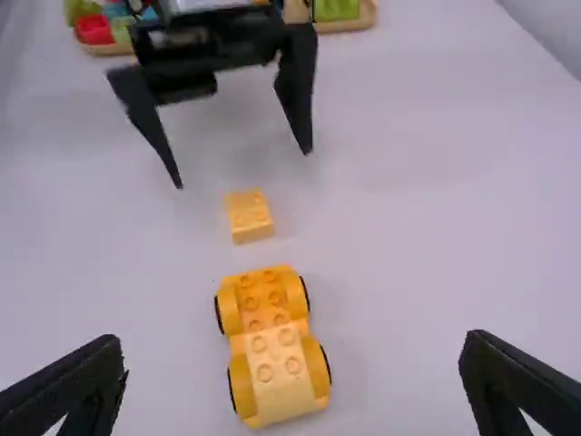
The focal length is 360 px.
Which is nearer in depth, the studded yellow car or the block @ (247, 206)?
The studded yellow car.
How much length does the studded yellow car have?
~9.4 centimeters.
What's the grasp width for the block @ (247, 206)?
~3.1 centimeters.
Would the studded yellow car go between two walls 2.9 centimeters apart?
No.
